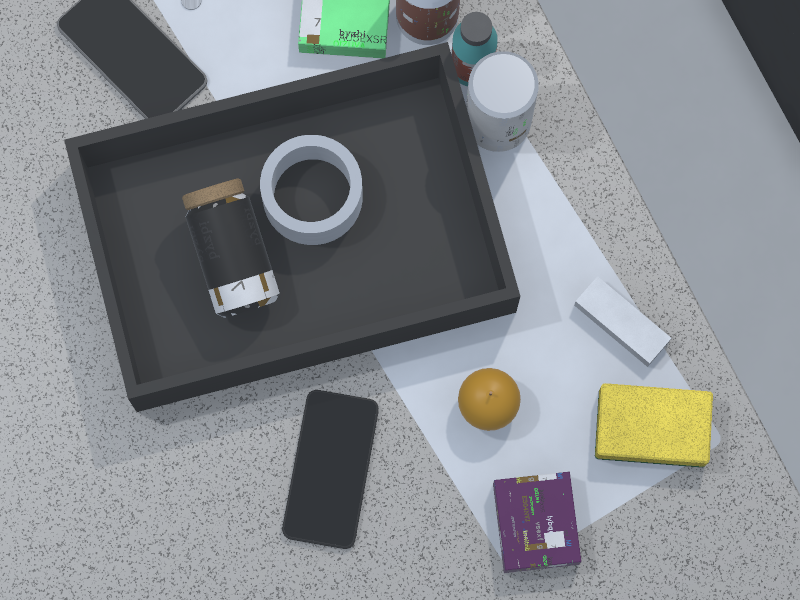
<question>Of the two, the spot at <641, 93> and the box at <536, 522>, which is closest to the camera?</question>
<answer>the box at <536, 522></answer>
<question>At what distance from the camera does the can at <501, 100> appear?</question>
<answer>2.16 m</answer>
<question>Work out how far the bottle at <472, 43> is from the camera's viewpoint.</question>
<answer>2.18 m</answer>
